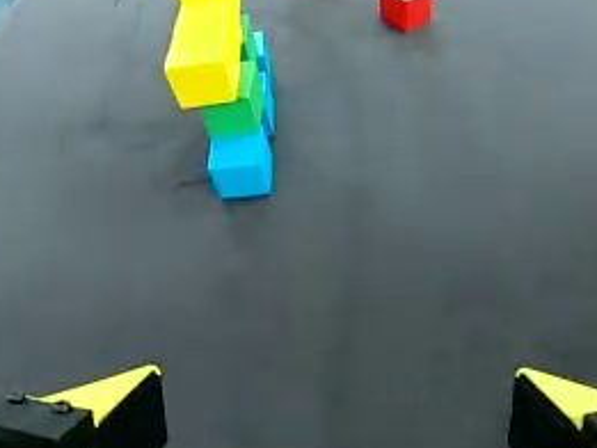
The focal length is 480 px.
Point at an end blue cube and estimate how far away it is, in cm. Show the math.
Pixel: (239, 161)
Opposite edges: (208, 169), (270, 163)
Apparent size = √((270 − 208)² + (169 − 163)²) = 62 px
Actual size ≈ 3.5 cm
Depth = focal length × actual size / apparent size = 480 × 3.5 / 62 = 27.1 cm
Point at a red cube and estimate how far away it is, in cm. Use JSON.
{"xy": [408, 1], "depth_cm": 33.5}
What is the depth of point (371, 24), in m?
0.369
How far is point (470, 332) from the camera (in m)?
0.229
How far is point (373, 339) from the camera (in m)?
0.231
